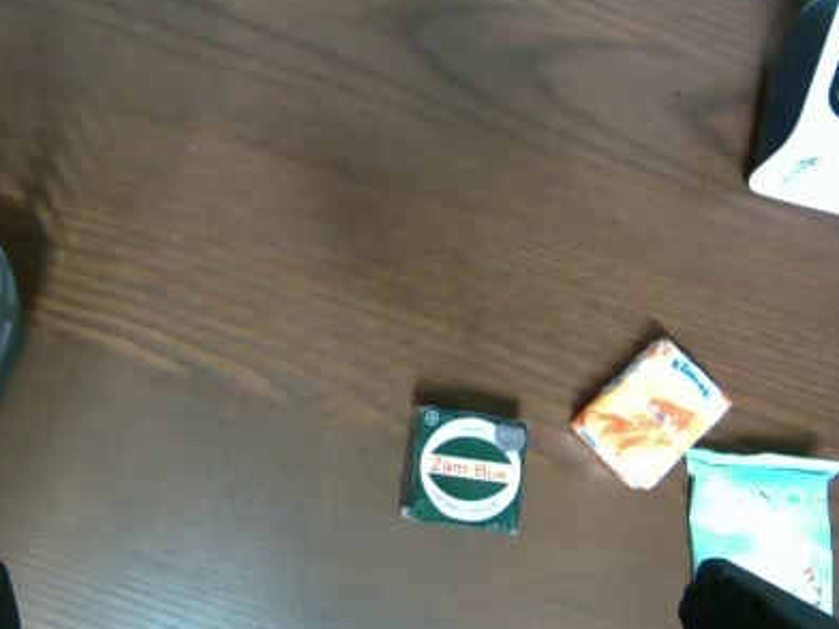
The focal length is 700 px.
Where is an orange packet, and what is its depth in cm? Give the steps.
Position in the image: (660, 407)
Edge pixels: (605, 461), (699, 367)
Size in the image = √((699 − 605)² + (461 − 367)²) = 133 px
Physical size ≈ 7.5 cm
Depth = focal length × physical size / size in the image = 700 × 7.5 / 133 = 39.5 cm
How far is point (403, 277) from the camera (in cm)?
42.3
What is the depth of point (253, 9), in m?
0.443
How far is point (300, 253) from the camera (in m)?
0.421
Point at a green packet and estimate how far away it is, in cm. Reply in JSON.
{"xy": [758, 493], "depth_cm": 39.0}
